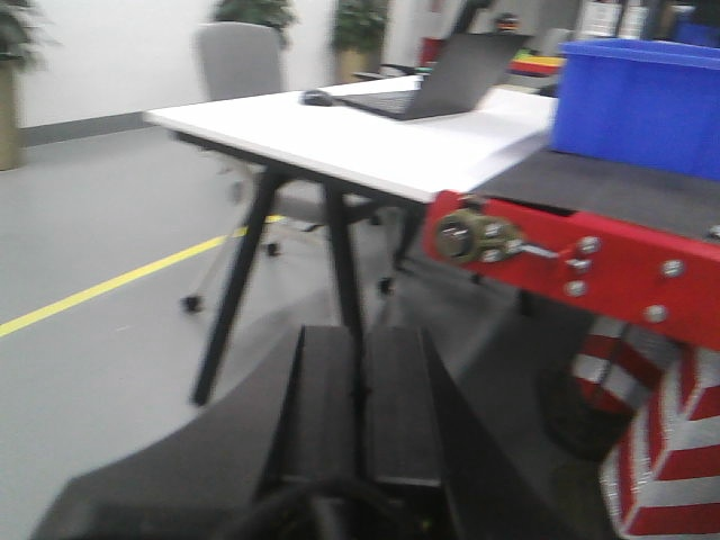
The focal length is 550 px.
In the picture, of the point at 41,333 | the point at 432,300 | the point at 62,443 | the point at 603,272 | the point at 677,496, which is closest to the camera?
the point at 603,272

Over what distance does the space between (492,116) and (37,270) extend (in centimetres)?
177.6

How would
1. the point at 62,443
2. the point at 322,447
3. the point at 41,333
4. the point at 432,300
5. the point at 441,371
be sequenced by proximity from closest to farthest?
the point at 322,447 → the point at 441,371 → the point at 62,443 → the point at 41,333 → the point at 432,300

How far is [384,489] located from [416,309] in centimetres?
210.0

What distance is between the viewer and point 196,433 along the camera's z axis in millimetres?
80

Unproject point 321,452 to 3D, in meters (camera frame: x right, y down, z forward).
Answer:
(-0.004, 0.031, 0.084)

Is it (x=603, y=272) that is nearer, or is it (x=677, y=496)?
(x=603, y=272)

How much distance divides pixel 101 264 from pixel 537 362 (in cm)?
169.3

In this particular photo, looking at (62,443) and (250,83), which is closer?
(62,443)

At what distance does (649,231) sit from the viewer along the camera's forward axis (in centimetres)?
61.9

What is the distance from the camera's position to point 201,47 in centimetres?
171.5

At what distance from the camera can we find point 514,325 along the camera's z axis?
2113 mm

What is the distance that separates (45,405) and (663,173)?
1.53 meters

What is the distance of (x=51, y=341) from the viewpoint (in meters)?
1.77

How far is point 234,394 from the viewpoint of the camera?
0.303ft

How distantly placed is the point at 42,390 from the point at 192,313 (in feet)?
1.78

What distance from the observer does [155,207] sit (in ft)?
9.50

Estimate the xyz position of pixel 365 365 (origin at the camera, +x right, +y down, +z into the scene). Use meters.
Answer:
(0.003, 0.023, 0.105)

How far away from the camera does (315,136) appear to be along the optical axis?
3.601ft

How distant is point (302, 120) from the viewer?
125.4 cm

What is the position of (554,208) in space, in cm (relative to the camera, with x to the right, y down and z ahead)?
(25.0, -4.4, 67.4)

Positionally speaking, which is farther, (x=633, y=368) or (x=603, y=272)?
(x=633, y=368)

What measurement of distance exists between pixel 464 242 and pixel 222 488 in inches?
24.38
